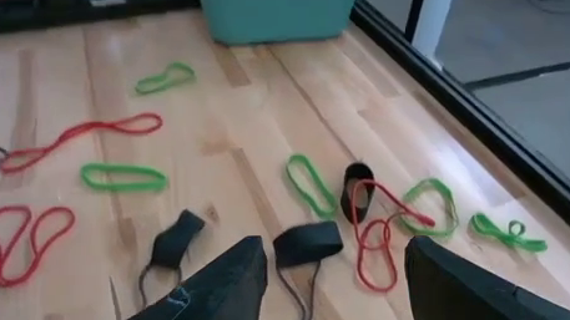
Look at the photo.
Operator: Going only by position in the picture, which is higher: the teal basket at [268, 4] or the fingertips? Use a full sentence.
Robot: In the picture, the teal basket at [268, 4] appears higher than the fingertips.
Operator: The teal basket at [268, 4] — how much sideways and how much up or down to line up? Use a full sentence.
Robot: The in-plane displacement between the gripper axis and the teal basket amounts to 5.1 centimeters to the left and 9.1 centimeters up.
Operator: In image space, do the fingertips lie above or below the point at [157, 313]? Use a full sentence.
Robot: The fingertips appear above the point at [157, 313] in the picture.
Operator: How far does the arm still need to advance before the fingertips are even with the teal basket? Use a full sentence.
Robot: The fingertips would come level with the teal basket after a forward move of 41.4 centimeters.
